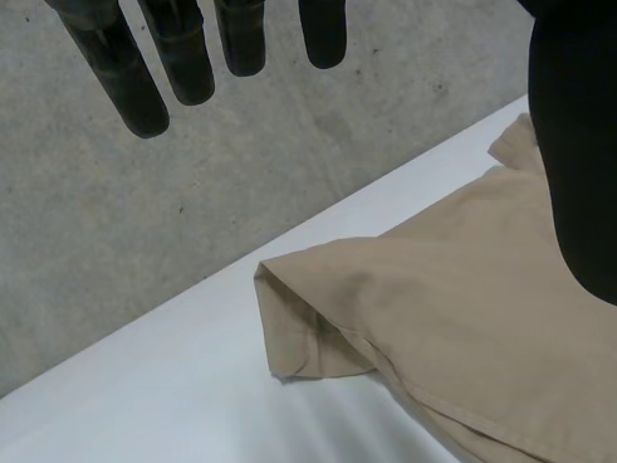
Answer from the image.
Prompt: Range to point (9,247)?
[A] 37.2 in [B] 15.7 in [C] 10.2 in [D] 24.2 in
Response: [D] 24.2 in

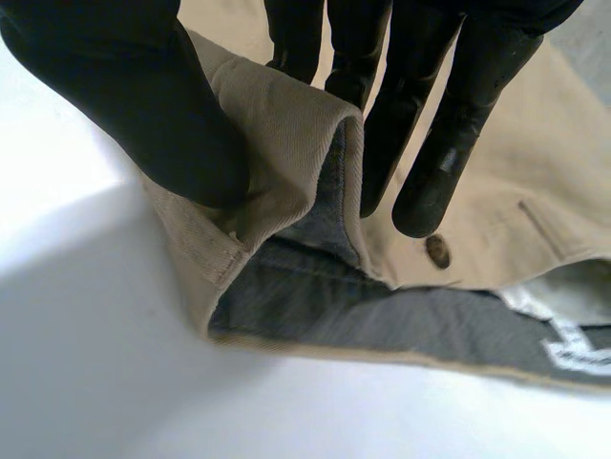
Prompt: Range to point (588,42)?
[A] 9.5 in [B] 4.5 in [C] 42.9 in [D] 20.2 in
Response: [D] 20.2 in

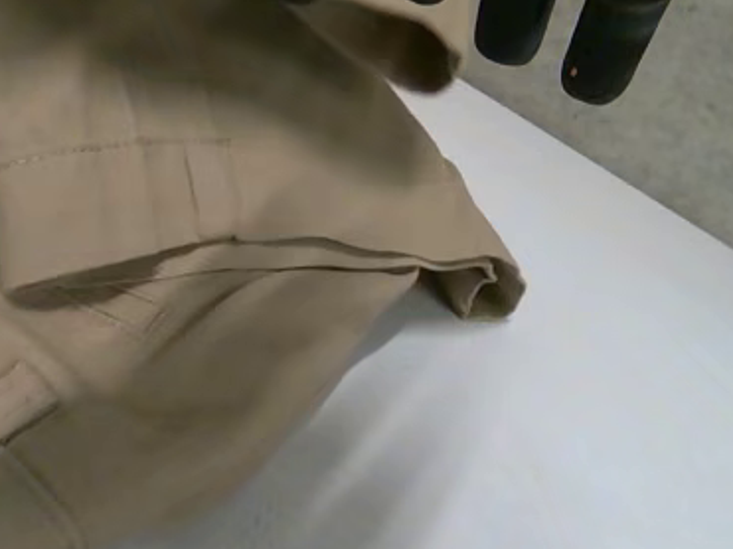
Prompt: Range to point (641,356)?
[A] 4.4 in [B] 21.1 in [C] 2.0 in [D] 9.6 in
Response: [B] 21.1 in

